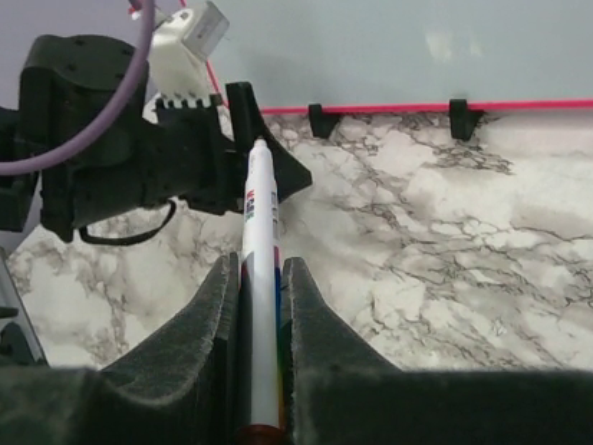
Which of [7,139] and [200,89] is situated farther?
[200,89]

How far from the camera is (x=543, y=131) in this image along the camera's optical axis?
40.6 cm

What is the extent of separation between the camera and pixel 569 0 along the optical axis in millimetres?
342

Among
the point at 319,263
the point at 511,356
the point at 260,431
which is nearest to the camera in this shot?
the point at 260,431

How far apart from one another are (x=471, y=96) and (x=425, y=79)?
3.9cm

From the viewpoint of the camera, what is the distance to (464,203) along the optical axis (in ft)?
1.343

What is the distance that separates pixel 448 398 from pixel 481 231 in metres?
0.373

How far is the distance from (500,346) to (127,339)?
343 mm

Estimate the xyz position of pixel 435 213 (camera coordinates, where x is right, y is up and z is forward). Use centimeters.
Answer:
(10.3, 0.7, 41.9)

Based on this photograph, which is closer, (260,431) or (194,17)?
(260,431)

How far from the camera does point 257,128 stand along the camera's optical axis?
0.423 meters

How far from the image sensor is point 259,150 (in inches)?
7.86

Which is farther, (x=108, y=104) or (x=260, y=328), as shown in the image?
(x=108, y=104)

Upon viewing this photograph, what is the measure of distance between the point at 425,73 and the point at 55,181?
0.281 metres

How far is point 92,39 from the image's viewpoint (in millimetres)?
330

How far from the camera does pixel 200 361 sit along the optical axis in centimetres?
8.2

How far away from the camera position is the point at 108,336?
0.550 meters

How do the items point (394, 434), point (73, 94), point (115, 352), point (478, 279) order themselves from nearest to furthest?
1. point (394, 434)
2. point (73, 94)
3. point (478, 279)
4. point (115, 352)

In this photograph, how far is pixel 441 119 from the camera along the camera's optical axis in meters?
0.467

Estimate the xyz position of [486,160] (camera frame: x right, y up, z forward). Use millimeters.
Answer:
(141, 47, 419)

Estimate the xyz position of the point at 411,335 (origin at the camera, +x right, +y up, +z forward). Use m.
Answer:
(0.076, -0.074, 0.375)

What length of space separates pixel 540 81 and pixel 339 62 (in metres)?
0.169

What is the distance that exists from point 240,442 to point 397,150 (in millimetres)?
405
